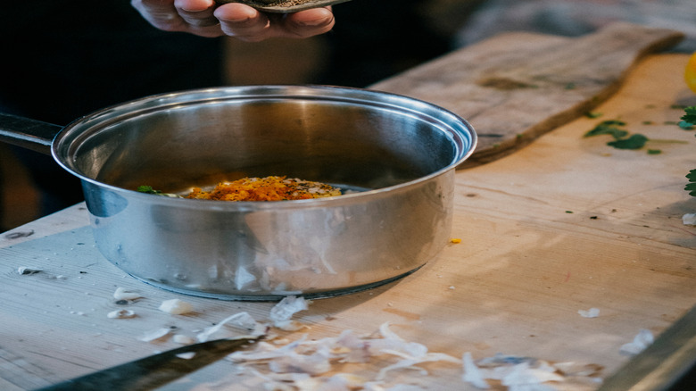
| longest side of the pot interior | 220mm |
